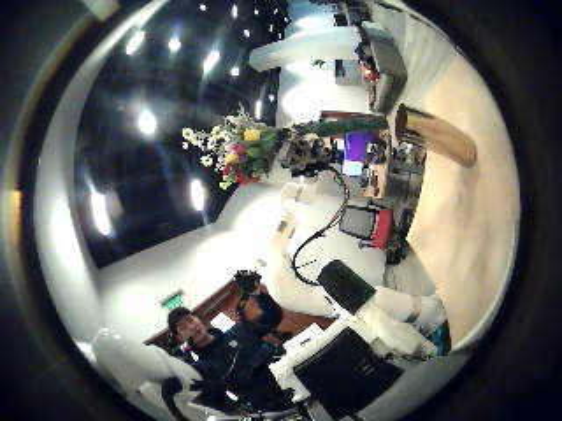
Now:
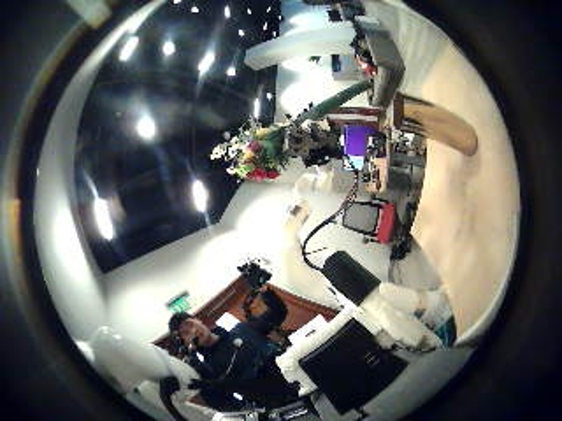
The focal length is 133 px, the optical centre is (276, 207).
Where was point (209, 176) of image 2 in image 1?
[208, 176]
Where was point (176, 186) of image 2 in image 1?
[175, 186]
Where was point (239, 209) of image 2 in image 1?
[237, 209]
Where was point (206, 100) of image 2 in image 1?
[208, 100]
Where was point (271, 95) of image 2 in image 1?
[273, 97]
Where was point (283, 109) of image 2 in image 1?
[284, 112]
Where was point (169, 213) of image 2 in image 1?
[167, 212]
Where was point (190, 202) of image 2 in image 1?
[188, 202]
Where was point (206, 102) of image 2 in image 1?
[208, 102]
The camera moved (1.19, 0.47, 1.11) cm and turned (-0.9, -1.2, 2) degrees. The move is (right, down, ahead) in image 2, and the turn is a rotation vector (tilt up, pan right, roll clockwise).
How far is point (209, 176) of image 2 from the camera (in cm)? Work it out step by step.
Match in image 1: (208, 176)
Lens distortion: small
Without the rotation = (208, 176) rotated by (0.9, 1.2, -2) degrees = (210, 176)
Shift in x = 210 − 209 = 1 px, too small to triangulate
Estimated depth ≈ 267.2 cm
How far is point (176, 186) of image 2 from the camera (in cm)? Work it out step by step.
Match in image 1: (175, 186)
Lens distortion: too large to triangulate
Estimated depth ≈ 205.8 cm
